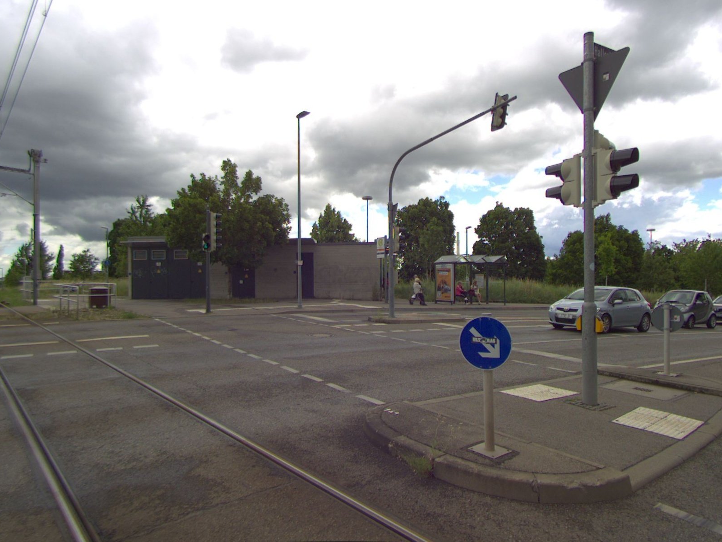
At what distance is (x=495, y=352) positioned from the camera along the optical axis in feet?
11.6

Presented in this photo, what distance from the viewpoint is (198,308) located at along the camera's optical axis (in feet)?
63.4

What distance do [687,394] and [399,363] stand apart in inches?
168

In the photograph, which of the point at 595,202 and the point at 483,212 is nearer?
the point at 595,202

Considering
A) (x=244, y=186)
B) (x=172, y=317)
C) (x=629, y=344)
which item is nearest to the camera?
(x=629, y=344)

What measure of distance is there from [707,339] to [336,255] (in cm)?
1856

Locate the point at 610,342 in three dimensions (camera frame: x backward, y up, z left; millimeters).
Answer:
(-11618, -1765, -6377)

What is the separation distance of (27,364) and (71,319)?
706 centimetres

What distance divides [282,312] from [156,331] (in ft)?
19.0

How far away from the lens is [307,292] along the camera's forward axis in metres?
27.5

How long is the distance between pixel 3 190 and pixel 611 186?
98.9 ft

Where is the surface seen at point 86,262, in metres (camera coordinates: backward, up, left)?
(-51.67, 1.02, 32.67)

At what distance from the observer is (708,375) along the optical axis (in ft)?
25.4

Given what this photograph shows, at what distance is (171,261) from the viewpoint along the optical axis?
2804 cm

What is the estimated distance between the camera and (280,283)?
27590 millimetres

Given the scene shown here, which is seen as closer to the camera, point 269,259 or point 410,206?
point 269,259

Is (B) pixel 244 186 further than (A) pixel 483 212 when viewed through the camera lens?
No

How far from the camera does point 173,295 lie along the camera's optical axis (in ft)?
91.8

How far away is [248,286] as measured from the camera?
27.7 meters

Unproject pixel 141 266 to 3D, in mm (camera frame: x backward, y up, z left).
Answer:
(-28151, 272, 14141)

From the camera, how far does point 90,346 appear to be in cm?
1002

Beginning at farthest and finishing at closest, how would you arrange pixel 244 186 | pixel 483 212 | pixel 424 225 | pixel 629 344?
1. pixel 483 212
2. pixel 424 225
3. pixel 244 186
4. pixel 629 344

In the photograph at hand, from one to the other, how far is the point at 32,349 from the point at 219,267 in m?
18.4
